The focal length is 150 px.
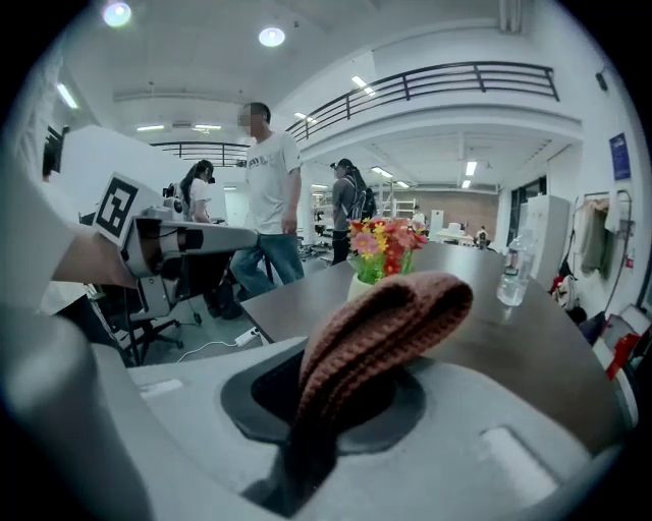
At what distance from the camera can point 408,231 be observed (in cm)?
19.2

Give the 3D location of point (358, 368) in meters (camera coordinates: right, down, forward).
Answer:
(0.014, 0.048, 0.062)

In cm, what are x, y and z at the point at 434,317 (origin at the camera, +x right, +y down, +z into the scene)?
(4.8, 2.5, 5.9)

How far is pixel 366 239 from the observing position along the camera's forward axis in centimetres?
20.9

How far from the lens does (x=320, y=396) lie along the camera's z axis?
2.45 inches

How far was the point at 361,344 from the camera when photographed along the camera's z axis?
2.40 inches

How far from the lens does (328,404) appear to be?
62 millimetres

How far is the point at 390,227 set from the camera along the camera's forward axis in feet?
0.651

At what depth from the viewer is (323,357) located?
0.067m

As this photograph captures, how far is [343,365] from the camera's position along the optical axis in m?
0.061

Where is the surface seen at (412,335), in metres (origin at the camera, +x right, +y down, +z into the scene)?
(0.037, 0.032, 0.059)

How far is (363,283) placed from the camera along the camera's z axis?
0.246 meters
